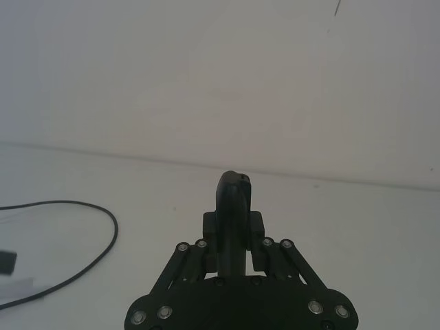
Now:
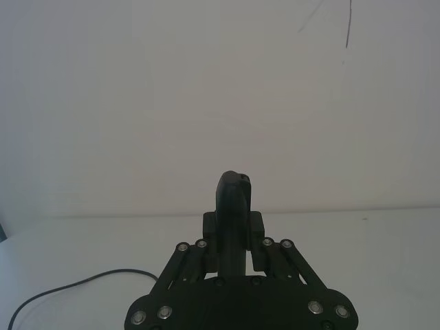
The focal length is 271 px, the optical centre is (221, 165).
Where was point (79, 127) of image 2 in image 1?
[43, 43]
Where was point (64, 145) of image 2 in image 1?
[23, 60]
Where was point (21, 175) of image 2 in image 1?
out of view
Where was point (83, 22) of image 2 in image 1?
out of view
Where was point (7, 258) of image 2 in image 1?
out of view
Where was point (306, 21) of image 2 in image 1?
out of view
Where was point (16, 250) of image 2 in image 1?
out of view
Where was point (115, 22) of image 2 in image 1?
out of view
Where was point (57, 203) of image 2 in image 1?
[10, 125]
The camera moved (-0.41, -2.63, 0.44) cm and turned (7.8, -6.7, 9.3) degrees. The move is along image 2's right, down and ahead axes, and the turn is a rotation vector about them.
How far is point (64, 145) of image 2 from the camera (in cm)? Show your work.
Match in image 1: (23, 60)
Lens distortion: small
Without the rotation = (23, 60) rotated by (-7.8, 6.7, -9.3) degrees = (64, 133)
Disparity in y = 133 − 145 = -12 px
Pixels from centre = 133 − 165 = -32 px
Depth = (focal length × move down − pixels from centre × move ahead) / disparity = (271 × (-2.63) − (-32) × 0.44) / (-12) = (-712.73 − (-14.08)) / (-12) = -698.65 / (-12) = 58.2 cm
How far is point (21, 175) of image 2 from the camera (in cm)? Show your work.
Match in image 1: out of view, so can't triangulate
Estimated depth ≈ 63.2 cm
